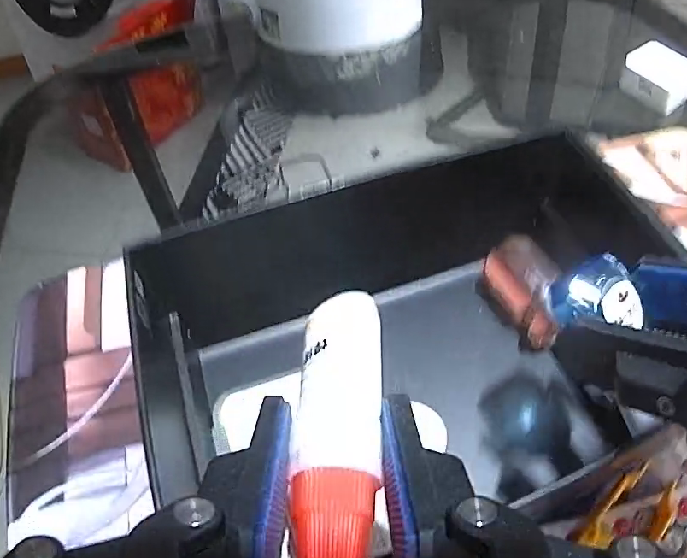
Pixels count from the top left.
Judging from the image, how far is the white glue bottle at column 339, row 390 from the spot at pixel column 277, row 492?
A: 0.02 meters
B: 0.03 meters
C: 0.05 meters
B: 0.03 meters
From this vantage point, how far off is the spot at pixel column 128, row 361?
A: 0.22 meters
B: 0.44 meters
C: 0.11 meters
A: 0.22 meters
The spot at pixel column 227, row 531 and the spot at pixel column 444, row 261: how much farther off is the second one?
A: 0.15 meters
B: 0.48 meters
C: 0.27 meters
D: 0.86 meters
A: 0.15 meters
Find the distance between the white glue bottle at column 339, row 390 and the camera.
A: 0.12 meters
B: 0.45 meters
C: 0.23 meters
A: 0.12 meters
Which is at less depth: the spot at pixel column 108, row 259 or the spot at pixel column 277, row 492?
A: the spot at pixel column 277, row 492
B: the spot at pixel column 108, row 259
A: the spot at pixel column 277, row 492
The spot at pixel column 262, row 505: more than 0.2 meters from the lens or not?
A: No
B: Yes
A: No
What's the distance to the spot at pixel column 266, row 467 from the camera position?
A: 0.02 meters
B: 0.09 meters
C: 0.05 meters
B: 0.09 meters
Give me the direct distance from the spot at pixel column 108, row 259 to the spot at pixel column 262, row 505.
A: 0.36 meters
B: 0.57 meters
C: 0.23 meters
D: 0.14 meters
C: 0.23 meters
